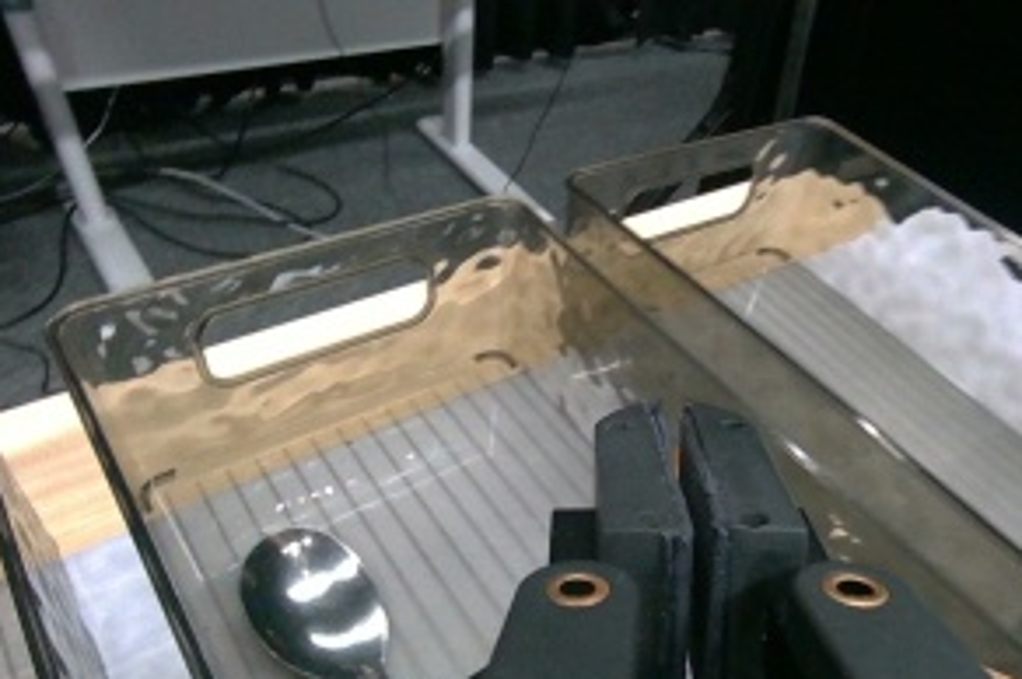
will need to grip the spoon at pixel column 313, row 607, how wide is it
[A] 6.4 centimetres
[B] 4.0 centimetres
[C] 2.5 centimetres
B

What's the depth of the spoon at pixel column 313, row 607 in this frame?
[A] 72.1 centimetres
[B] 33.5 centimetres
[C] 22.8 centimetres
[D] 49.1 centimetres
C

